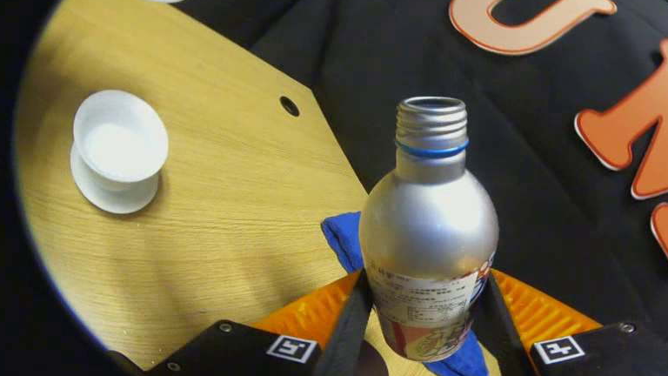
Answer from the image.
is the cloth at pixel [343, 239] nearer to camera compared to pixel [478, 130]
Return JSON.

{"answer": true}

How far away does pixel [258, 184] sit from the point where this was shot? (Unit: centimeters) Return JSON.

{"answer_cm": 32.1}

Distance of pixel [197, 159] from camera < 12 centimetres? Return JSON.

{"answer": false}

Which of pixel [436, 85] and pixel [529, 172] is at the greater distance from the camera? Return JSON.

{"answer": "pixel [436, 85]"}

how far away is pixel [518, 216] from the camera in this shot
(Unit: centimeters) Return JSON.

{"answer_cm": 32.6}

Find the depth of pixel [452, 70]. (Unit: centimeters) Return JSON.

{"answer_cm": 39.3}

